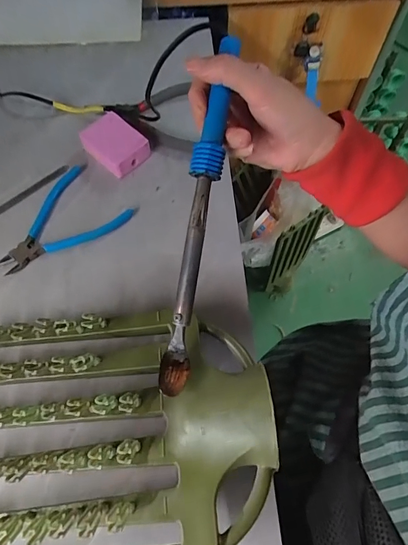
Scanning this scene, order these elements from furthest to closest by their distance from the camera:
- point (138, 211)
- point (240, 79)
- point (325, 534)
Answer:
point (138, 211) → point (325, 534) → point (240, 79)

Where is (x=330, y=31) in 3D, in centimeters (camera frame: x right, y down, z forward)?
(22.2, -42.3, 68.6)

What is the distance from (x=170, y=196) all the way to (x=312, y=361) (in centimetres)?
25.6

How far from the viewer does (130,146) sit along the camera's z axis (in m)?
0.470

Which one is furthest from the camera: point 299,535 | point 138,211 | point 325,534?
point 138,211

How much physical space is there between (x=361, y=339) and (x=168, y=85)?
41.2cm

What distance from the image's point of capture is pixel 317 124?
0.320 meters

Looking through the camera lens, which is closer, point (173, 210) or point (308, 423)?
point (308, 423)

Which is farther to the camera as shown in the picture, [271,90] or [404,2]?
[404,2]

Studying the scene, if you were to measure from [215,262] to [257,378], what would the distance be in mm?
147

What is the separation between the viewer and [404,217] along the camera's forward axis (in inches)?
14.45

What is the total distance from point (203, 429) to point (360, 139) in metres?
0.266

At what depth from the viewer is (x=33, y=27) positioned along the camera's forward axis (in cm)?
73.0

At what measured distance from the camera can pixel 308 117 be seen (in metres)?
0.319

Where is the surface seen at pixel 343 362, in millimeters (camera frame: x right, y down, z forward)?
(159, 102, 445)

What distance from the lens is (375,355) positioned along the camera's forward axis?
1.140 ft

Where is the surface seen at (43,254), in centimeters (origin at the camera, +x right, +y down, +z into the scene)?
(-17.8, -2.0, 43.4)

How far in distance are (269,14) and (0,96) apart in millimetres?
438

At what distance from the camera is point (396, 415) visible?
307 millimetres

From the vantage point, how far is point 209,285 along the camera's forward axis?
0.409 meters

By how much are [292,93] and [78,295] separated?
0.934 ft

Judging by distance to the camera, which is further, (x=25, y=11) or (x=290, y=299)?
(x=290, y=299)

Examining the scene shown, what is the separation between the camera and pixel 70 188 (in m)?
0.465
